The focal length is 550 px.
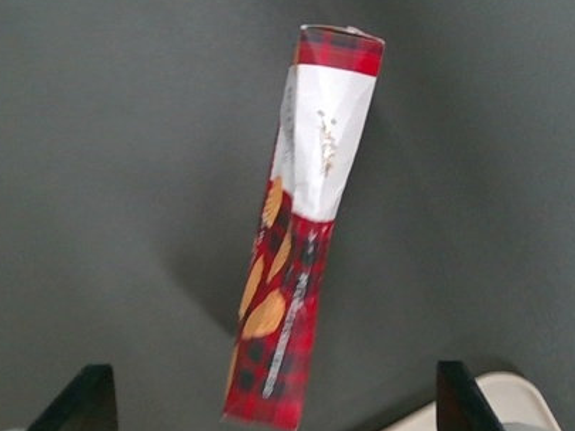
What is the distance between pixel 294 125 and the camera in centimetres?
26.9

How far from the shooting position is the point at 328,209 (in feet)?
0.880

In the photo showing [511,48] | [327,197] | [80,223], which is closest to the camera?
[327,197]

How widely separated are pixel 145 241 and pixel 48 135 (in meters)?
0.095

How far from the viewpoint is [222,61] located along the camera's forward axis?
361 mm

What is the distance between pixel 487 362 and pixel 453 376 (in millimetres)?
291

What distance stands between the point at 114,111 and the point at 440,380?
296 millimetres

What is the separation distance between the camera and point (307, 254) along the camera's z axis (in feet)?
0.888

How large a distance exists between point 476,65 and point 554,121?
0.067 metres

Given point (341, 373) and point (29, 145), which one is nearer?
point (29, 145)

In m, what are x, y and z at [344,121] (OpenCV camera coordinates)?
(0.027, -0.045, 0.262)

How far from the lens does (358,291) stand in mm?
389

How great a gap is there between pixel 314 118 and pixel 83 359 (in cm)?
25.7

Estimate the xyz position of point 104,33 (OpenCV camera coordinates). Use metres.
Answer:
(-0.119, -0.119, 0.359)

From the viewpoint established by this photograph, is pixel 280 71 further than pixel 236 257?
No

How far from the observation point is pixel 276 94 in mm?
364

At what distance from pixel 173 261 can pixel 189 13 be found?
167 millimetres

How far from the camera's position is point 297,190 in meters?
0.273

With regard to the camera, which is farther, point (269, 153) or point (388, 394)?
point (388, 394)

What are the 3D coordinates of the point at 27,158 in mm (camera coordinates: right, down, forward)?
(-174, -39, 375)

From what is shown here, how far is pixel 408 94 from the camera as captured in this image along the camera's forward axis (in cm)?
36.3

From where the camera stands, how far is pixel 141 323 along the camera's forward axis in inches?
15.58

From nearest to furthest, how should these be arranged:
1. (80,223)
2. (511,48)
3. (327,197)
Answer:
(327,197) < (511,48) < (80,223)
